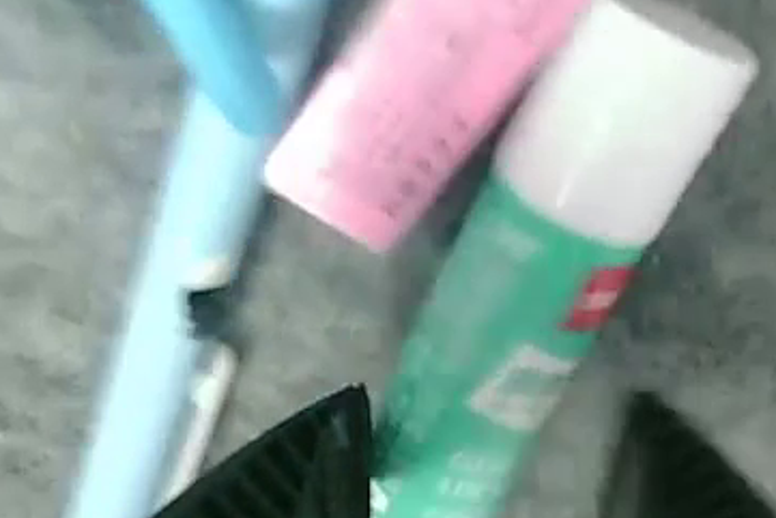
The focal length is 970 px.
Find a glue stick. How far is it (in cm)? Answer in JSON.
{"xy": [577, 207], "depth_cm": 11.6}
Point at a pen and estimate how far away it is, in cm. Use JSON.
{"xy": [157, 336], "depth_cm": 14.0}
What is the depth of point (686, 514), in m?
0.11
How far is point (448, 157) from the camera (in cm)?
12.1
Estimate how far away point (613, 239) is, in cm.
11.8
